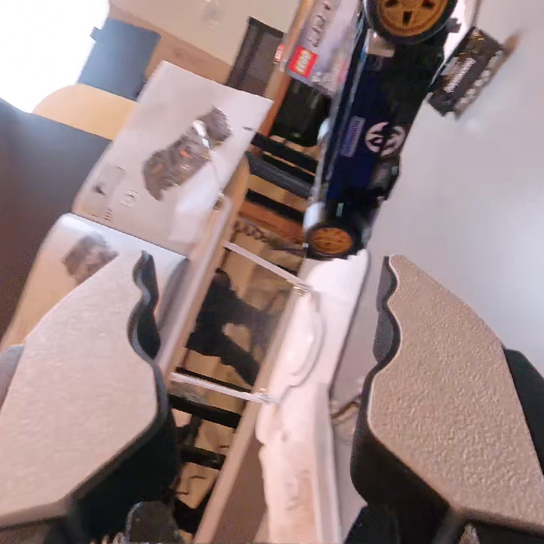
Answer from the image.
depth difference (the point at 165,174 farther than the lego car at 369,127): 27.4 centimeters
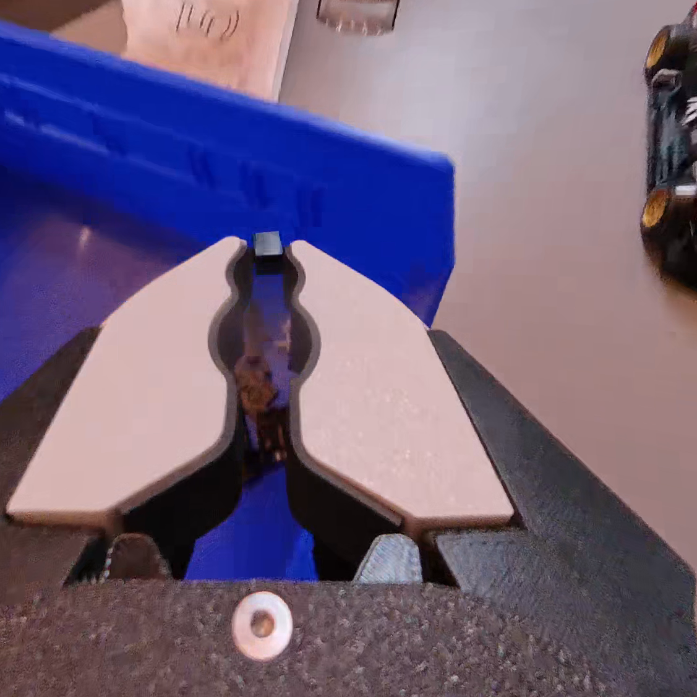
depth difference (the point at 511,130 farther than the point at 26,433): 19.9 centimeters
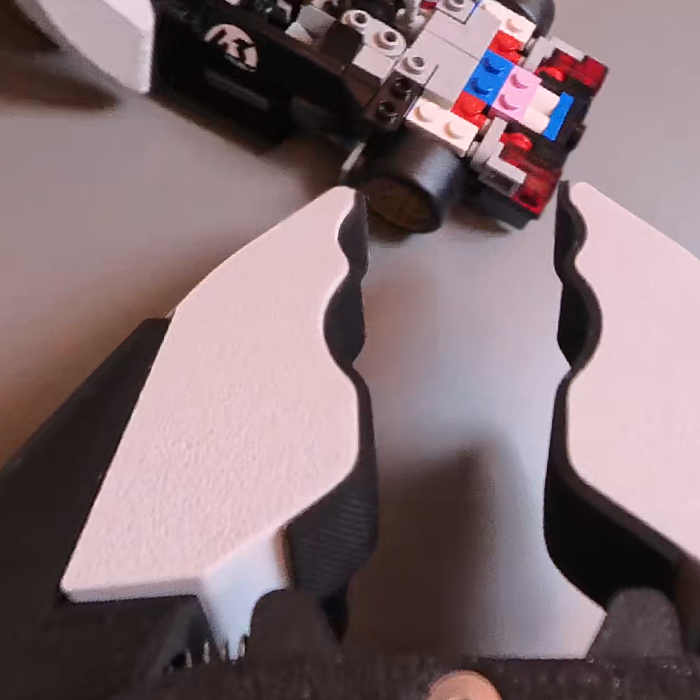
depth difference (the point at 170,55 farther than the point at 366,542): 7.8 centimeters
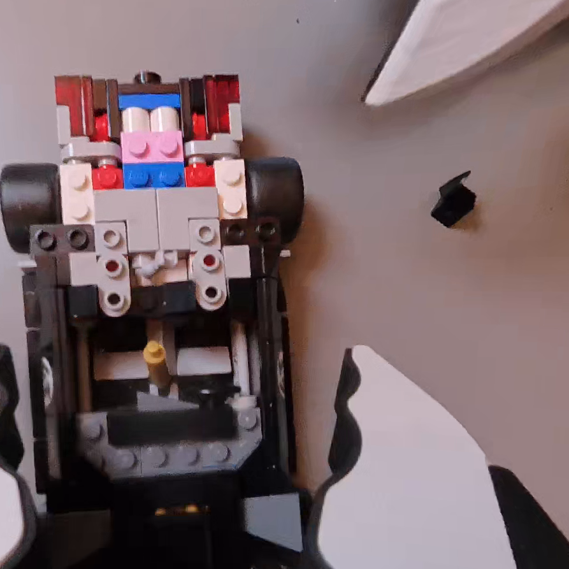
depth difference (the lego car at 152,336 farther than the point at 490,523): 5.7 centimeters
